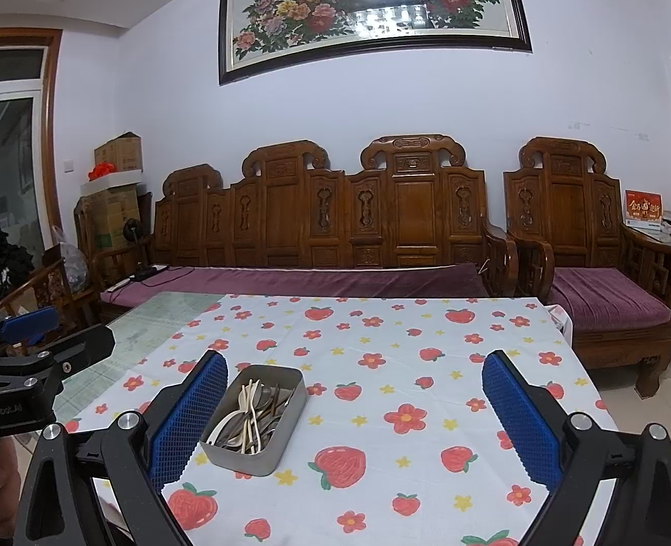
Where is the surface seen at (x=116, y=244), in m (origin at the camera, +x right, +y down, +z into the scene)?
(-1.479, -0.183, 1.748)

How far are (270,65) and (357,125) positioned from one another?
659 millimetres

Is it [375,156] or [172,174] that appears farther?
[172,174]

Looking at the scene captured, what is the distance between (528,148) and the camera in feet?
4.131

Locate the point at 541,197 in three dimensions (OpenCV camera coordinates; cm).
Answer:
(100.7, -37.1, 127.8)

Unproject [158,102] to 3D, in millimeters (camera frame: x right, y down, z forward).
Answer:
(-1325, -1229, 1802)

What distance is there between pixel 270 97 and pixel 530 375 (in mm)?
1784

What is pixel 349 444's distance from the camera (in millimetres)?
432

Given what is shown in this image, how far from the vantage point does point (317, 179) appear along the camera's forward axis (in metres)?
1.618

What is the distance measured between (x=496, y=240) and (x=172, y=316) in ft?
3.789

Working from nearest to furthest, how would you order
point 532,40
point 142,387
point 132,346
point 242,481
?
point 242,481
point 142,387
point 132,346
point 532,40

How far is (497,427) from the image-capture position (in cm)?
40.8

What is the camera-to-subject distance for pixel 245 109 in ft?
5.414

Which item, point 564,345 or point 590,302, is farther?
point 590,302

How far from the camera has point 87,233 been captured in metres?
1.644

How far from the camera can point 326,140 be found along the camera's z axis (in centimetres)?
158.2

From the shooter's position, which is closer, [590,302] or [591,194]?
[590,302]

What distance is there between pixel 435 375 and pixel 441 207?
41.91 inches

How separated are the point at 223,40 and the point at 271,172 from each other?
1002mm

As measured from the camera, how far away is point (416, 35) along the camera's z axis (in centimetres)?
125.5

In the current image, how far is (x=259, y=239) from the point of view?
1746 millimetres

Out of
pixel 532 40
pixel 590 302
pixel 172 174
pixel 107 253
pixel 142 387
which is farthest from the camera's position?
pixel 172 174

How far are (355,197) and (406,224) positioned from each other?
0.978 ft
